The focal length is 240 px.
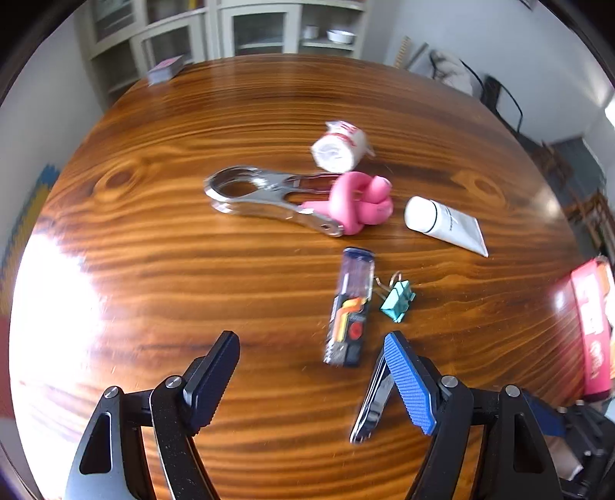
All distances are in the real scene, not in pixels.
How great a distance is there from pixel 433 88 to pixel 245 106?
0.460 meters

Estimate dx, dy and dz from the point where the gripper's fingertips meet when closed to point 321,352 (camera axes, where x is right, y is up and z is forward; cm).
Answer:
(0.7, -1.7, 1.5)

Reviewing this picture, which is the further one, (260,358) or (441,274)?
(441,274)

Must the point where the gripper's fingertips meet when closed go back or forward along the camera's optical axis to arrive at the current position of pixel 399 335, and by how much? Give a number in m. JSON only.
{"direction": "back", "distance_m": 0.023}

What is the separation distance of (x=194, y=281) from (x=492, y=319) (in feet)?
0.824

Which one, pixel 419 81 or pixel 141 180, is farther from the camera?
pixel 419 81

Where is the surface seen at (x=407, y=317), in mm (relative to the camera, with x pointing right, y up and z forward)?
(69, -34, 160)

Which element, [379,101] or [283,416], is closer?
[283,416]

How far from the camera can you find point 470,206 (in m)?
0.218

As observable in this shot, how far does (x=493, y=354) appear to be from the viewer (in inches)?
6.00

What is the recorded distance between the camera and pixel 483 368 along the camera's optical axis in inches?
5.80

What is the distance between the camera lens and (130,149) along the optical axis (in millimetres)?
210

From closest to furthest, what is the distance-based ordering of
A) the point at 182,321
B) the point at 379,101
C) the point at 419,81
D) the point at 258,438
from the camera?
1. the point at 258,438
2. the point at 182,321
3. the point at 379,101
4. the point at 419,81

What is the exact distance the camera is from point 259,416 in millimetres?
125

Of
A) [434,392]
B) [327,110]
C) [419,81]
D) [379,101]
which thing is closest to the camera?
[434,392]

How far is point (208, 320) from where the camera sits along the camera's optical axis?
0.477 ft

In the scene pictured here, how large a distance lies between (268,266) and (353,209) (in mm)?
71

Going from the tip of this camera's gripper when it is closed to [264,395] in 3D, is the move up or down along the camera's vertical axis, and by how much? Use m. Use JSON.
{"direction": "down", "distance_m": 0.042}

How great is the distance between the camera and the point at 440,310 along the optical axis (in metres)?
0.164

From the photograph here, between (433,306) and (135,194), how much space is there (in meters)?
0.291

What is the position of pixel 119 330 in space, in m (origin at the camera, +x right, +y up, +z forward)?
(-0.146, -0.046, 0.132)

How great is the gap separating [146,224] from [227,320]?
0.118m

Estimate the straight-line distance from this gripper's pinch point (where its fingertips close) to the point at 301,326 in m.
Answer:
0.021

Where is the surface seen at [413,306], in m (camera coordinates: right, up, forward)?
(0.076, -0.027, 0.163)

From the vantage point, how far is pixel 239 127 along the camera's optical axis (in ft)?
0.753

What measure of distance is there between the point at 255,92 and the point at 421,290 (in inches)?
13.44

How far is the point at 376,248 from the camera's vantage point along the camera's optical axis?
0.180 m
